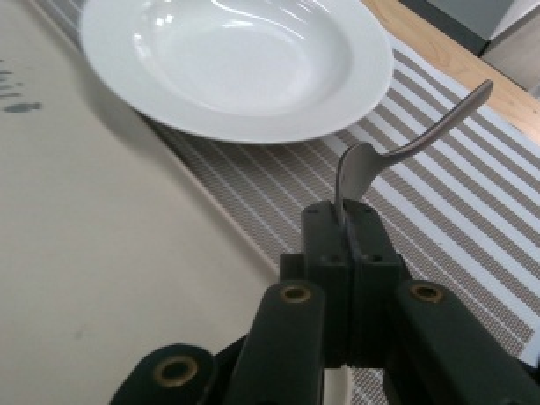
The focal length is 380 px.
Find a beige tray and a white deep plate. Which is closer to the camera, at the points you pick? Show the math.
Beige tray: at (95, 266), depth ≈ 19.0 cm
White deep plate: at (247, 71), depth ≈ 27.7 cm
Depths: 19.0 < 27.7
Answer: beige tray
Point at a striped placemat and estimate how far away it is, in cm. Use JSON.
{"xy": [493, 215], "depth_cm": 26.0}
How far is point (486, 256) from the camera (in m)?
0.24
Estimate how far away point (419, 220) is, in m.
0.25
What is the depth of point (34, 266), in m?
0.18
